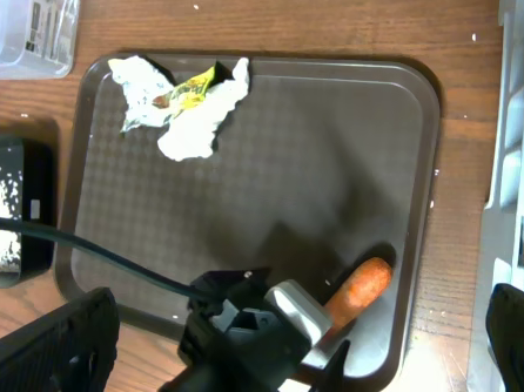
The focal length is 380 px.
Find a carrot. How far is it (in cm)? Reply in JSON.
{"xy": [369, 281], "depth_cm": 31.7}
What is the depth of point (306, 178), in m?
0.370
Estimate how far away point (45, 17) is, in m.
0.436
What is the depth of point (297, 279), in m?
0.367
